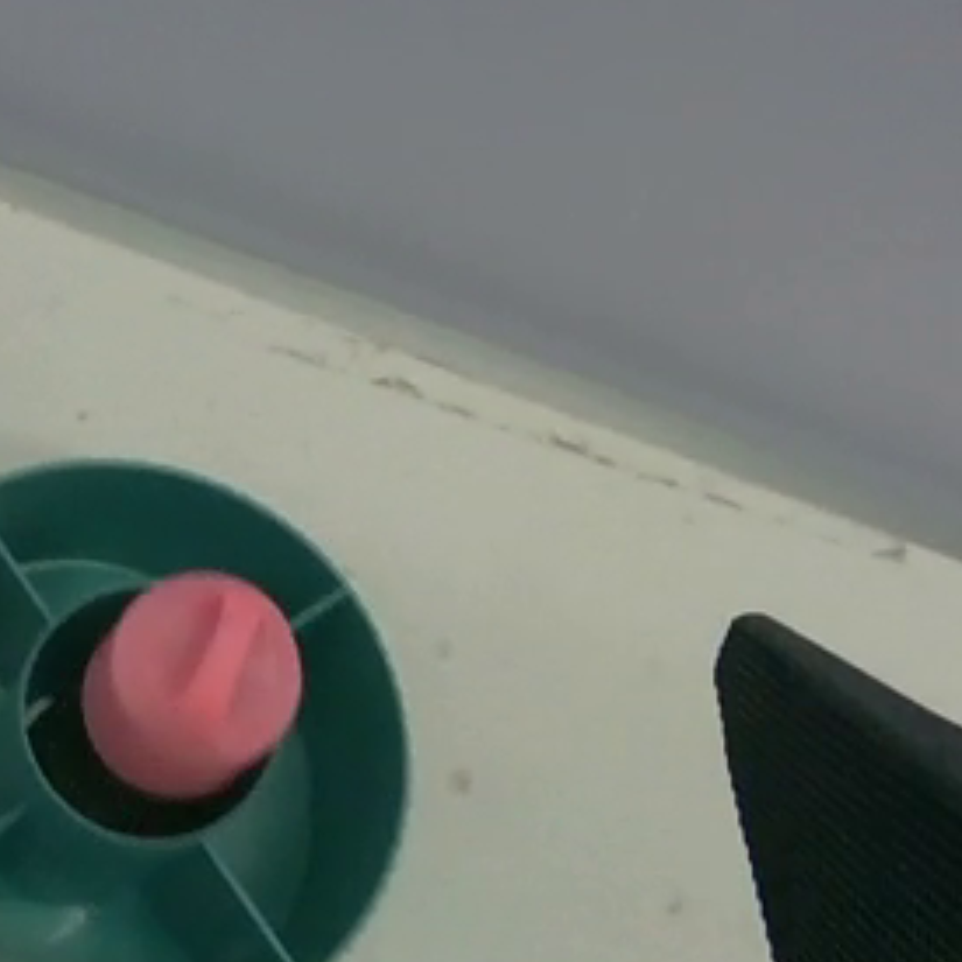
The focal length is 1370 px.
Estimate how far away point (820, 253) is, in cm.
49.2
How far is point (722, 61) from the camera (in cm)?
42.4
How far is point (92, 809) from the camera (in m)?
0.309
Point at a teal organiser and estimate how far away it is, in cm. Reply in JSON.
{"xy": [341, 781], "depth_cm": 37.1}
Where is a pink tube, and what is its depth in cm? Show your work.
Pixel: (190, 680)
Edge pixels: (108, 769), (274, 603)
Size in pixels = √((274 − 108)² + (769 − 603)²) = 235 px
True size ≈ 5.1 cm
Distance from the camera = focal length × true size / size in pixels = 1370 × 5.1 / 235 = 29.7 cm
